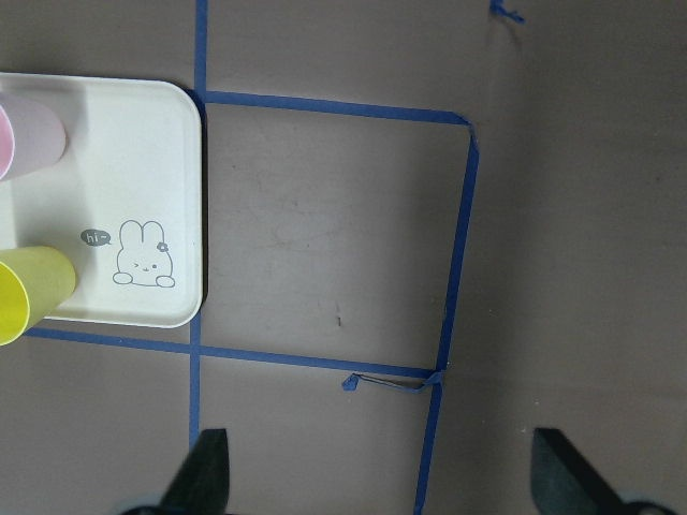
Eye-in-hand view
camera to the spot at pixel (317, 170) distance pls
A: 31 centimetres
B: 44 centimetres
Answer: B
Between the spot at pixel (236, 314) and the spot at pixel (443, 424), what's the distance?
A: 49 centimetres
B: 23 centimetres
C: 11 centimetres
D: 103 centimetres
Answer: B
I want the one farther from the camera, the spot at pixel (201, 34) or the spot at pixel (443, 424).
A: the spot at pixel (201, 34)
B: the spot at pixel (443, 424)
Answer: B
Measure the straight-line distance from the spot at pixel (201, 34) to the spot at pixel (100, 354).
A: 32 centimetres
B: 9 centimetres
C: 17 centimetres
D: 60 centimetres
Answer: A
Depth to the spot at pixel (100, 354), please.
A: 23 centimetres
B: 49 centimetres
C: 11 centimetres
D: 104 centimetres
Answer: B
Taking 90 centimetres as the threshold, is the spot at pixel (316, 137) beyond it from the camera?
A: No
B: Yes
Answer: A
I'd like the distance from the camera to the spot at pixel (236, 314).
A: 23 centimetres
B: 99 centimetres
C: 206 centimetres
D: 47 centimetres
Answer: D
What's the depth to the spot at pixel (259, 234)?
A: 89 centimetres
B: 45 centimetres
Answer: B
